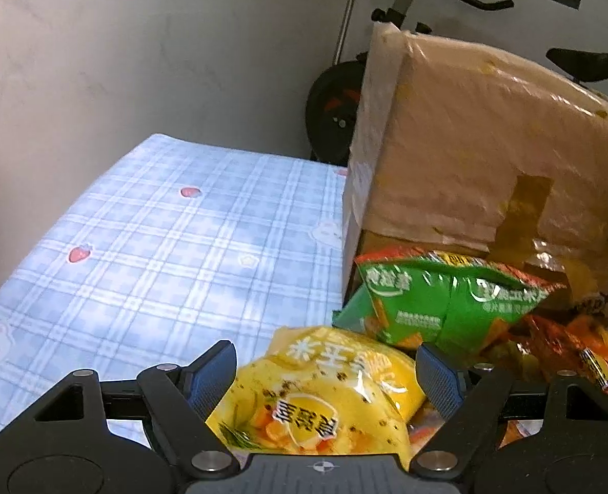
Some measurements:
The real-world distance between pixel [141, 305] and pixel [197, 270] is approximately 0.07 m.
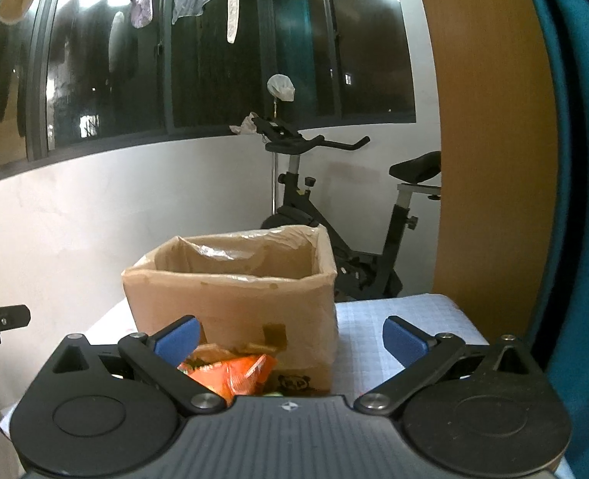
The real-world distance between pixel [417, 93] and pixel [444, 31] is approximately 0.66 m.
